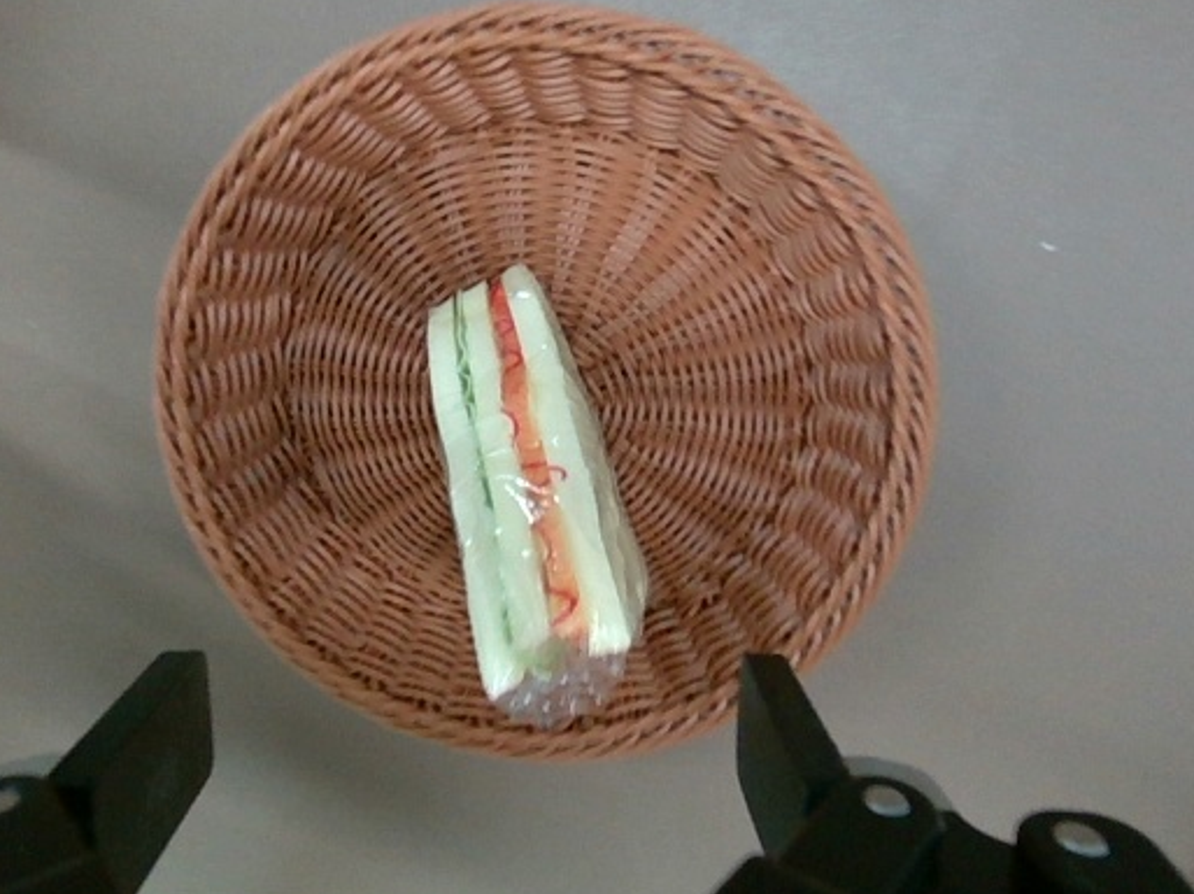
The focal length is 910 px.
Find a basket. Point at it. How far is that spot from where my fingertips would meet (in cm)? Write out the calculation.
Where the fingertips would meet: at (481, 666), depth ~ 16.3 cm
Basket: at (287, 252), depth ~ 36.3 cm
Ahead = object depth - fingertip depth = 36.3 - 16.3 = 20.0 cm
Right of the fingertips ~ -9.3 cm
Down from the fingertips ~ -10.3 cm
Distance = sqrt(ahead**2 + right**2 + down**2) = sqrt(20.0**2 + (-9.3)**2 + (-10.3)**2) = 24.3 cm
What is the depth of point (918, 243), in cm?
36.1
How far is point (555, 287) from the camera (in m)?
0.363
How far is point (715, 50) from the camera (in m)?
0.302
